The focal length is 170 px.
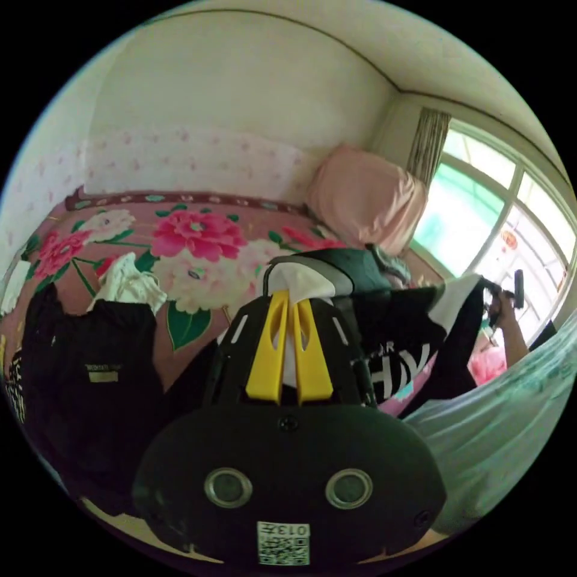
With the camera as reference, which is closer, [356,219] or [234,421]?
[234,421]

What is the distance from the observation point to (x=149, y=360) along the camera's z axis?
373mm

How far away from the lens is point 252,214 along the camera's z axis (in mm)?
1423

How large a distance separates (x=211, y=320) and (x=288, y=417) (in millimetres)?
597

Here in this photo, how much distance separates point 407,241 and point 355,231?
2.412ft

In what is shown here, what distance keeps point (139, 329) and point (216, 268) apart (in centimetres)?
45.4

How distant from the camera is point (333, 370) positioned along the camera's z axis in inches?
2.75

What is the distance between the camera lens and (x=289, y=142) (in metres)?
1.49

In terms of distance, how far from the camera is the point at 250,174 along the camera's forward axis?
5.242ft

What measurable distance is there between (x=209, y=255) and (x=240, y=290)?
28.9 centimetres

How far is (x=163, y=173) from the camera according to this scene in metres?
1.15

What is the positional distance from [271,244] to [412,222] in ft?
5.28

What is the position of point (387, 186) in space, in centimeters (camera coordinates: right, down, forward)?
(96.8, -106.6, 133.2)

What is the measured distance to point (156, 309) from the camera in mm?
492

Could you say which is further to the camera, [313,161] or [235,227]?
[313,161]

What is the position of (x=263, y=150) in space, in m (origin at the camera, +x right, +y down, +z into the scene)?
(-0.300, -1.568, 1.460)

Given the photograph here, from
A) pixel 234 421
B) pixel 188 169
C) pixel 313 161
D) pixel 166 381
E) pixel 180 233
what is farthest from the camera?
pixel 313 161

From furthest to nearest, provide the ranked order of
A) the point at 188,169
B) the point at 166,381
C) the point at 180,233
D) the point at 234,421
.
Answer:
the point at 188,169 → the point at 180,233 → the point at 166,381 → the point at 234,421

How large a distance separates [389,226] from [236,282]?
63.50 inches

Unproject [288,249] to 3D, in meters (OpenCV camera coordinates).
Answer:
(-0.018, -0.310, 1.161)

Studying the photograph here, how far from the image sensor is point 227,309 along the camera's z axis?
24.87 inches

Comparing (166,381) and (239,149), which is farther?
(239,149)

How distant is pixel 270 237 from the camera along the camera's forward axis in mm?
1208
